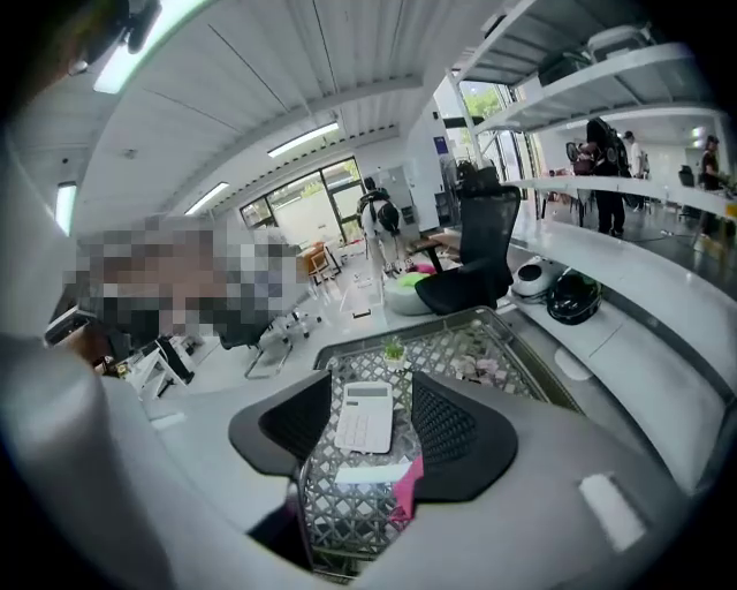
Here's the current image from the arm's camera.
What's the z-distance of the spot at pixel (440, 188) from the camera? 374 cm
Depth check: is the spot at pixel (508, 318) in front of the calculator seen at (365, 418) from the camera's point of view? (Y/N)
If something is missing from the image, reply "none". N
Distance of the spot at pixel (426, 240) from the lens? 359 cm
